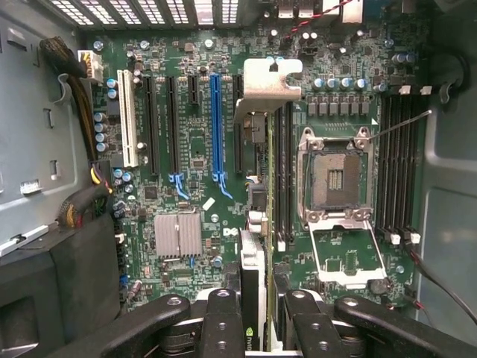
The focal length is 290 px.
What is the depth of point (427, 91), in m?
0.266
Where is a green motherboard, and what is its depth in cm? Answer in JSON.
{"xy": [177, 55], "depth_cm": 27.0}
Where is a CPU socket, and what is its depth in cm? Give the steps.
Position in the image: (333, 165)
Opposite edges: (335, 138), (335, 226)
Span in pixels = 226 - 138 = 88 px
Actual span ≈ 8.6 cm
Depth = focal length * actual span / span in pixels = 290 * 8.6 / 88 = 28.3 cm
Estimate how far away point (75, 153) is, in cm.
25.2
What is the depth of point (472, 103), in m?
0.242
